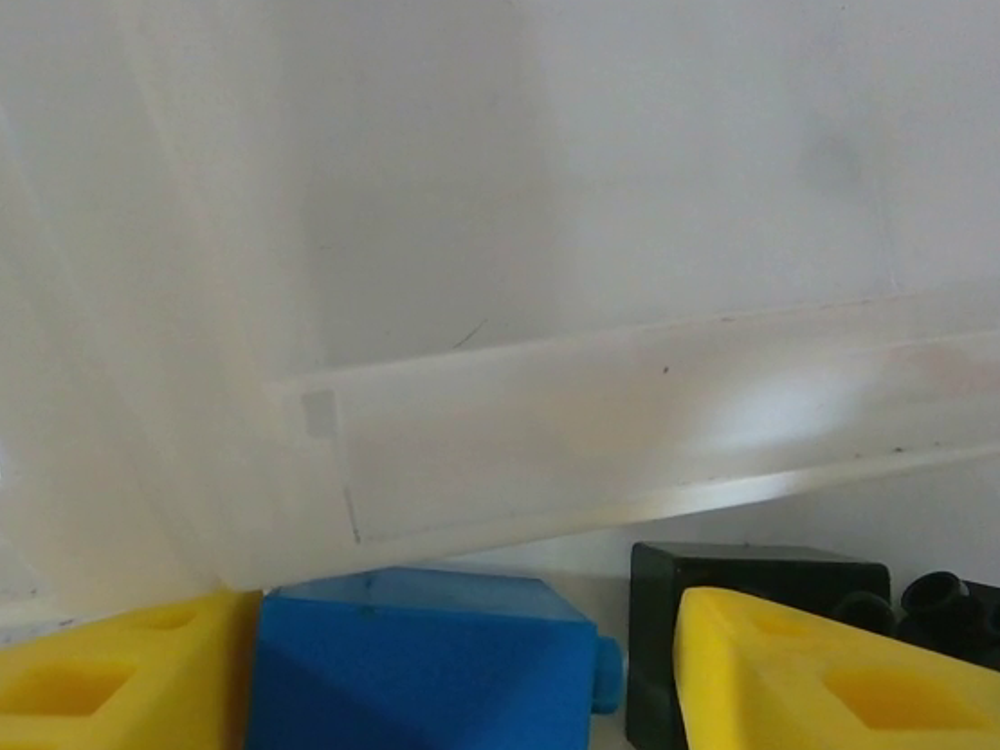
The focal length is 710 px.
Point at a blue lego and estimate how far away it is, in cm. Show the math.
Pixel: (426, 698)
Edges: (251, 704), (618, 704)
Apparent size = 618 - 251 = 367 px
Actual size ≈ 4.3 cm
Distance = focal length * actual size / apparent size = 710 * 4.3 / 367 = 8.3 cm
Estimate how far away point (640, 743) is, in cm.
10.3
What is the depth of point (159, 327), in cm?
10.3
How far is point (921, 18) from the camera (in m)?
0.125
